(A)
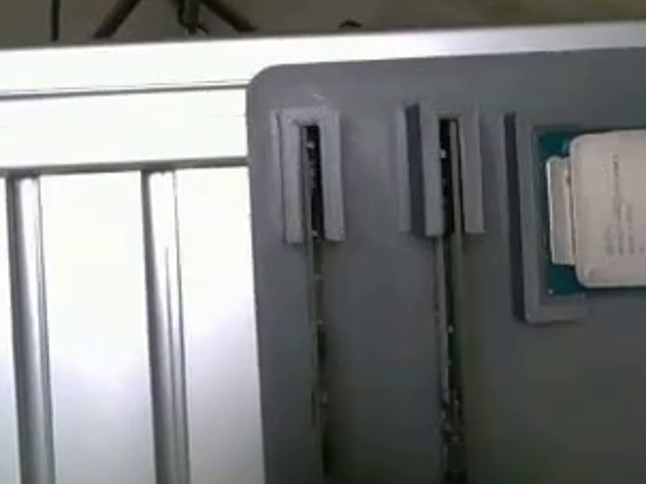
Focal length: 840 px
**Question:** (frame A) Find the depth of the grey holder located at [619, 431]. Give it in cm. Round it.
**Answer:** Its depth is about 25 cm.

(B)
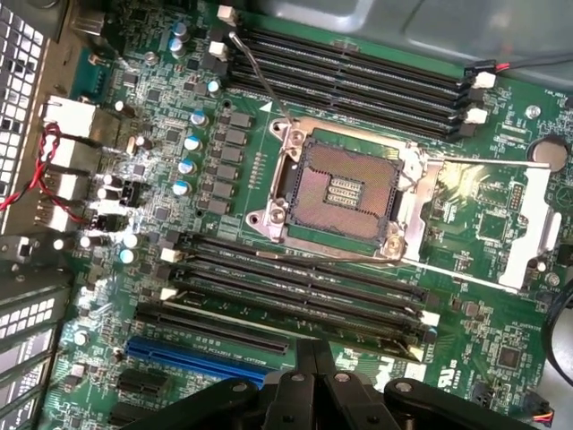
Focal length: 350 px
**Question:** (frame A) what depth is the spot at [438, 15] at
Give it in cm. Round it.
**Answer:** 110 cm from the camera.

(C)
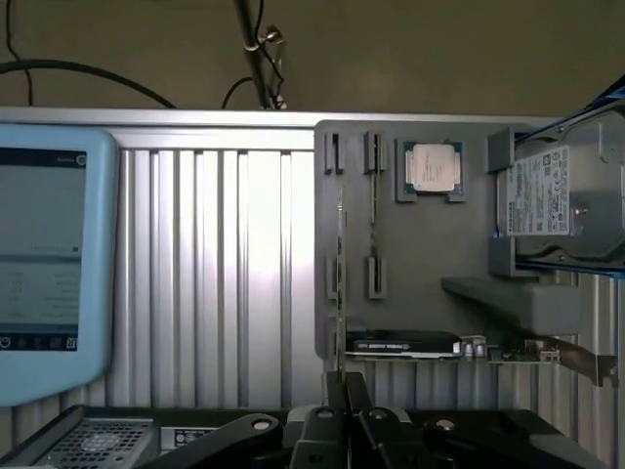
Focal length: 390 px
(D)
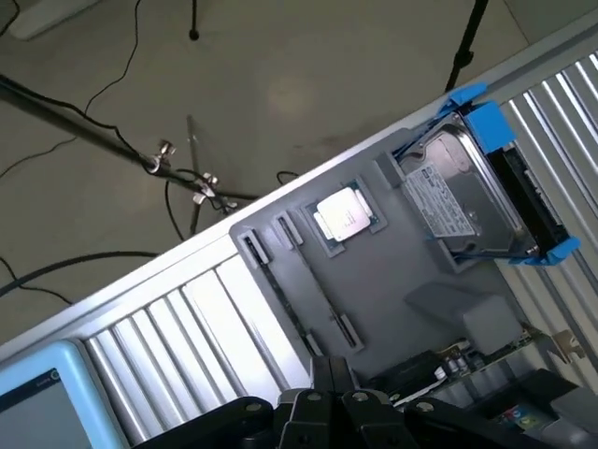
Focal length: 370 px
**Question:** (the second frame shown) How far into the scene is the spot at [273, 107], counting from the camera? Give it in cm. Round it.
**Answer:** Roughly 21 cm from the viewpoint.

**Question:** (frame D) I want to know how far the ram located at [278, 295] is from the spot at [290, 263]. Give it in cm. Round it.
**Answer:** Around 3 cm.

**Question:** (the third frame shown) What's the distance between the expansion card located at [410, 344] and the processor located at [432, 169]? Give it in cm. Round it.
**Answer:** Around 16 cm, point to point.

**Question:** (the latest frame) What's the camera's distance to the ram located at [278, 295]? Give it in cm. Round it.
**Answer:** 34 cm, roughly.

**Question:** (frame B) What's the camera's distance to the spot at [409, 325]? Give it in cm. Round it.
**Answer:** Roughly 20 cm from the viewpoint.

